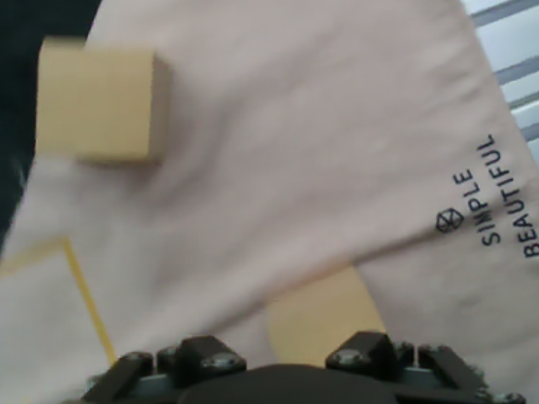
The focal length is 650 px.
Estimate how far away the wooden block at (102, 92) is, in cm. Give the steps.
Real size ~ 6.0 cm
Endpoints: (99, 161), (105, 50)
Apparent size = sqrt((105 - 99)**2 + (161 - 50)**2) = 111 px
Depth = focal length * real size / apparent size = 650 * 6.0 / 111 = 35.1 cm
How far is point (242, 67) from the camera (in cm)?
41.2
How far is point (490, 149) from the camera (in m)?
0.41
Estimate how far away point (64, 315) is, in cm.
41.2
